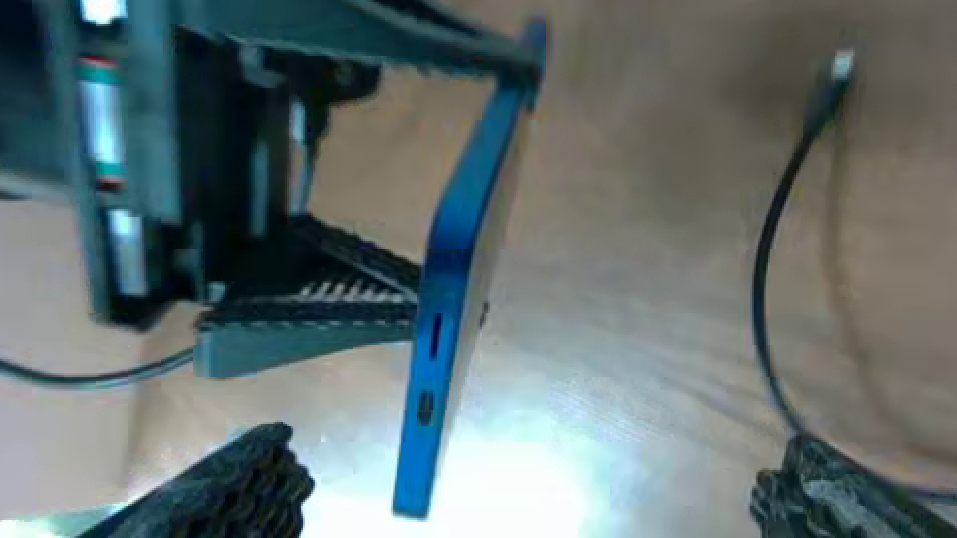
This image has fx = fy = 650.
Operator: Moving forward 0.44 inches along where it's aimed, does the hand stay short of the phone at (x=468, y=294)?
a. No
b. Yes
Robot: b.
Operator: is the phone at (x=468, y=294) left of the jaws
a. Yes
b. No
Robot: a.
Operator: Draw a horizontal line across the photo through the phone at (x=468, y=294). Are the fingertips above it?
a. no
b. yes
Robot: a.
